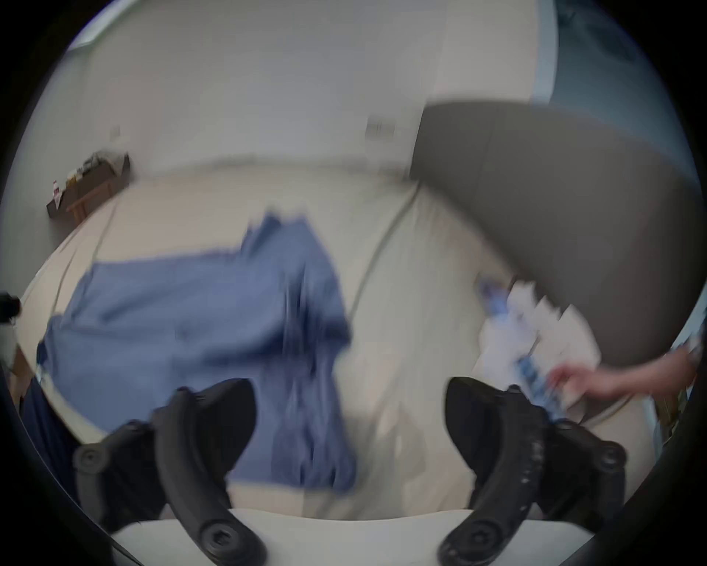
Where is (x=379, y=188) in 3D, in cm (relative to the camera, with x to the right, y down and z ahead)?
(11.9, -43.6, 89.8)

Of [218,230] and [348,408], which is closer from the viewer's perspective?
[348,408]

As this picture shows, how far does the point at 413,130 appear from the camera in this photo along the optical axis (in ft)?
3.60

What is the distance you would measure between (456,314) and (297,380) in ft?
1.00

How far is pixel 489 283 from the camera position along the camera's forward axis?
1.530 ft

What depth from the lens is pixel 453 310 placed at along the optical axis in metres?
0.38

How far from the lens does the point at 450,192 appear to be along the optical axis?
2.589ft

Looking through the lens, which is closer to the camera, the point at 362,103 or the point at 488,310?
the point at 488,310

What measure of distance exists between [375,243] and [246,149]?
1216 millimetres

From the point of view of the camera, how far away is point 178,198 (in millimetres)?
587

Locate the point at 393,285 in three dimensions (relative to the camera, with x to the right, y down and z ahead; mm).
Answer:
(78, 4, 401)

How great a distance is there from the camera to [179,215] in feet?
1.58

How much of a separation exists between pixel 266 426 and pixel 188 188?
0.98 m

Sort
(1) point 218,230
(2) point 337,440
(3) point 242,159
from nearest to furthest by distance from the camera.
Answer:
1. (2) point 337,440
2. (1) point 218,230
3. (3) point 242,159

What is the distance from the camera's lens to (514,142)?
408mm

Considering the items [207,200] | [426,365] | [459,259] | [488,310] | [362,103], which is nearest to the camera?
[426,365]

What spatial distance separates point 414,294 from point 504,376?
0.738 feet

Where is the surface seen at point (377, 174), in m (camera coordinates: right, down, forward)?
(0.143, -0.660, 1.154)

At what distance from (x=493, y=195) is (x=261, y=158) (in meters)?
1.32

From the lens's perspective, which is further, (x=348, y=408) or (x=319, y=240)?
(x=319, y=240)

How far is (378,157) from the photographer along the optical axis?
1.22m

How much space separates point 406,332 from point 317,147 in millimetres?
1285

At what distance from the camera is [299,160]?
1178mm
